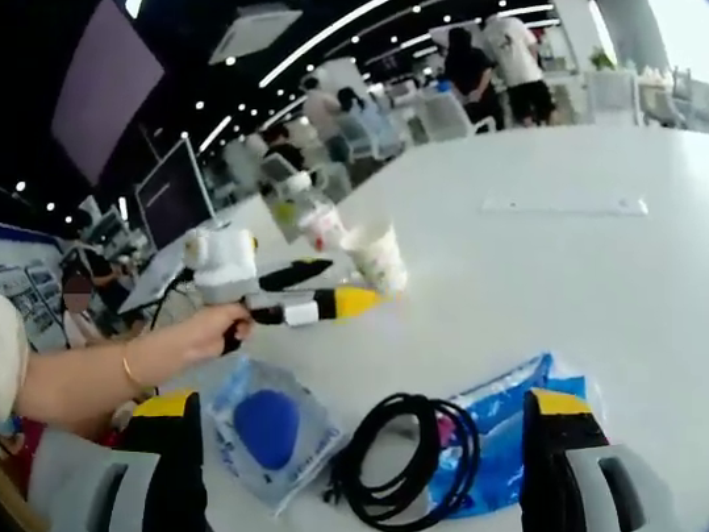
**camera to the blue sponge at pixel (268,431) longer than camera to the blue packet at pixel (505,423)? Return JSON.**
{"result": true}

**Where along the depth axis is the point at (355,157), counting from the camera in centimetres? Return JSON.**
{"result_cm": 284.3}

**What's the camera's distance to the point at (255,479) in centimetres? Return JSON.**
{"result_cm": 19.2}

